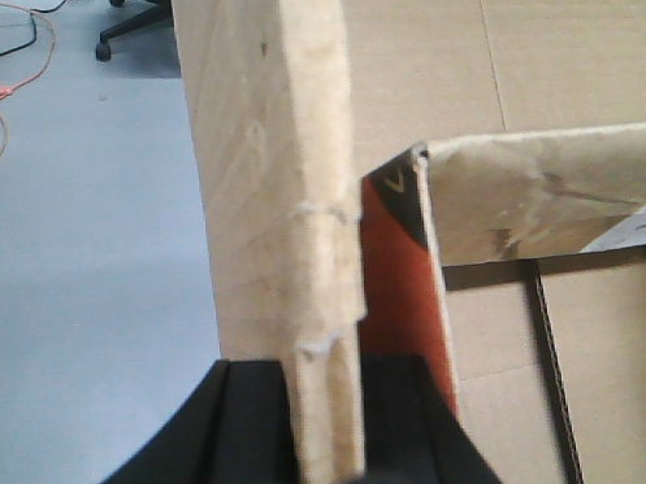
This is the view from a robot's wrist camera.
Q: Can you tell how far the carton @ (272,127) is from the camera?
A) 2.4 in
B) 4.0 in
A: B
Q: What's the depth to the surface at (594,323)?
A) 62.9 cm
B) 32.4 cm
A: B
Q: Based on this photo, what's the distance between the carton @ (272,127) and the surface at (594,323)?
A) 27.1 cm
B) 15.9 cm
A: A
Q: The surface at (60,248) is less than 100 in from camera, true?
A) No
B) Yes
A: B
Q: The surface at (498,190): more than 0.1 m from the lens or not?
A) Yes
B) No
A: A
